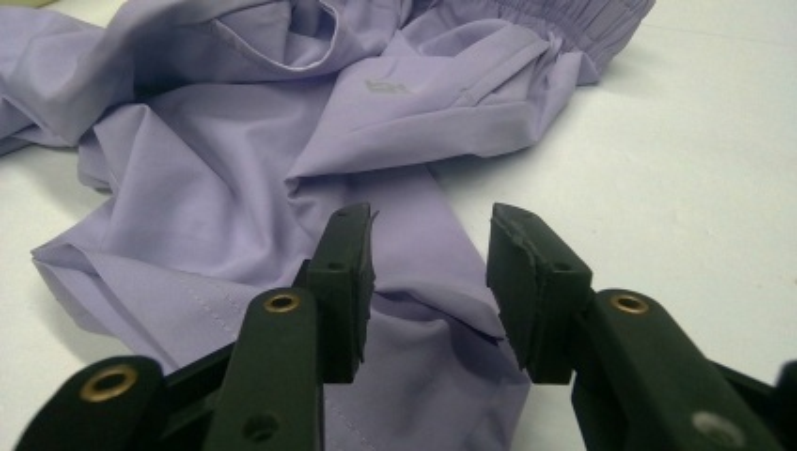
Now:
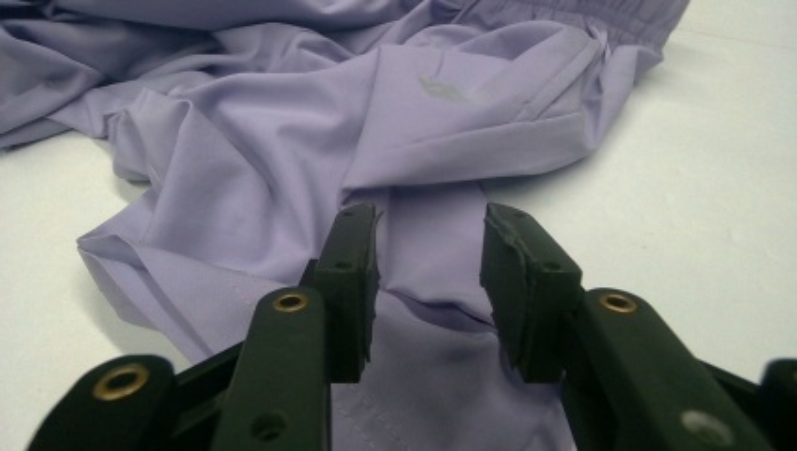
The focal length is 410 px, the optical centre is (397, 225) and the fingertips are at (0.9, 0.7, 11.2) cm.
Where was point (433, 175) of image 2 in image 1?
[373, 161]
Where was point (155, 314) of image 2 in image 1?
[110, 320]
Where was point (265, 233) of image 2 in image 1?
[226, 236]
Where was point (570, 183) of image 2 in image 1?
[518, 172]
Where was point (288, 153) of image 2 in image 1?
[248, 154]
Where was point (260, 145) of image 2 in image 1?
[220, 148]
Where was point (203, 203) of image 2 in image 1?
[162, 209]
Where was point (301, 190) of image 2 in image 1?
[261, 190]
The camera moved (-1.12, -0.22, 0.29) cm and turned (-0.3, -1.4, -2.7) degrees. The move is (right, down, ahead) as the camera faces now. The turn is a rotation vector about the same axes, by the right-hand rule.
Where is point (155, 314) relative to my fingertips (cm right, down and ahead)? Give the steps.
In image 1: (110, 320)
Lens distortion: small
With the camera's turn undone = (110, 320) rotated by (0.3, 1.4, 2.7) degrees = (121, 303)
Shift in x = 121 - 155 = -34 px
Pixels from centre = 121 - 397 = -276 px
Depth = (focal length * move right - pixels from centre * move ahead) / shift = (410 * (-1.12) - (-276) * 0.29) / (-34) = (-459.2 - (-80.04)) / (-34) = -379.16 / (-34) = 11.2 cm
Right of the camera = (x - centre x) * depth / focal length = (155 - 397) * 11.2 / 410 = -6.6 cm
Down from the camera = (y - centre y) * depth / focal length = (314 - 225) * 11.2 / 410 = 2.4 cm
From the fingertips = (right, down, depth) - fingertips = (-6.6, 2.4, 11.2) - (0.9, 0.7, 11.2) = (-7.5, 1.7, 0.0) cm
Between the fingers? no
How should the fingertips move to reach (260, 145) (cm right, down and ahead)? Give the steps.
In image 1: (220, 148)
Lens distortion: small
With the camera's turn undone = (220, 148) rotated by (0.3, 1.4, 2.7) degrees = (235, 139)
Shift in x = 235 - 260 = -25 px
Pixels from centre = 235 - 397 = -162 px
Depth = (focal length * move right - pixels from centre * move ahead) / shift = (410 * (-1.12) - (-162) * 0.29) / (-25) = (-459.2 - (-46.98)) / (-25) = -412.22 / (-25) = 16.5 cm
Right of the camera = (x - centre x) * depth / focal length = (260 - 397) * 16.5 / 410 = -5.5 cm
Down from the camera = (y - centre y) * depth / focal length = (145 - 225) * 16.5 / 410 = -3.2 cm
From the fingertips = (right, down, depth) - fingertips = (-5.5, -3.2, 16.5) - (0.9, 0.7, 11.2) = (-6.4, -3.9, 5.3) cm
Between the fingers? no
